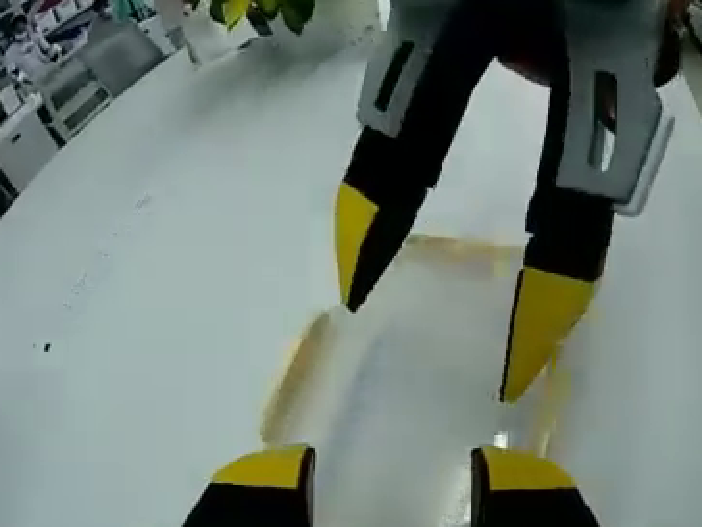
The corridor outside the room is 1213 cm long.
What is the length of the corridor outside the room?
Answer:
The corridor outside the room is 1213 cm long.
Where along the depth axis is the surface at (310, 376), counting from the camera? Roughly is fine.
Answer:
~10 inches
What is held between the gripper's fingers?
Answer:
Nothing visible
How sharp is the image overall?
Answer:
The image is somewhat soft and blurry, with little fine detail.
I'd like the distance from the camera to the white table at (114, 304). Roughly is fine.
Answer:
~14 inches
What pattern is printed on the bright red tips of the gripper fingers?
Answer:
The fingertips aren't red; they are yellow and black with no printed pattern.
